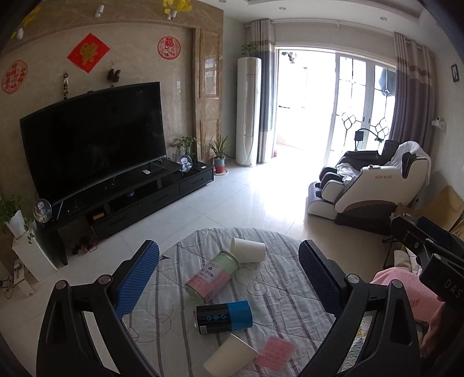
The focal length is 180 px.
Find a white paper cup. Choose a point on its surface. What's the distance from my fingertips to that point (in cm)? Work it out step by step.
Where the fingertips would meet: at (227, 237), depth ≈ 13.1 cm
White paper cup: at (248, 254), depth ≈ 43.4 cm
Ahead = object depth − fingertip depth = 43.4 − 13.1 = 30.3 cm
Right of the fingertips ≈ 5.3 cm
Down from the fingertips ≈ 12.6 cm
Total distance = √(ahead² + right² + down²) = √(30.3² + 5.3² + 12.6²) = 33.2 cm
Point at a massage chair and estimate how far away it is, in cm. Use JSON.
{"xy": [374, 186], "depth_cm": 120.5}
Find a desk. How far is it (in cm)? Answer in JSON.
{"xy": [290, 293], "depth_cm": 37.1}
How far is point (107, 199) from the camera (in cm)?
128.2
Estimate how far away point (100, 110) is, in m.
1.139
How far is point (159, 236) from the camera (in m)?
1.469
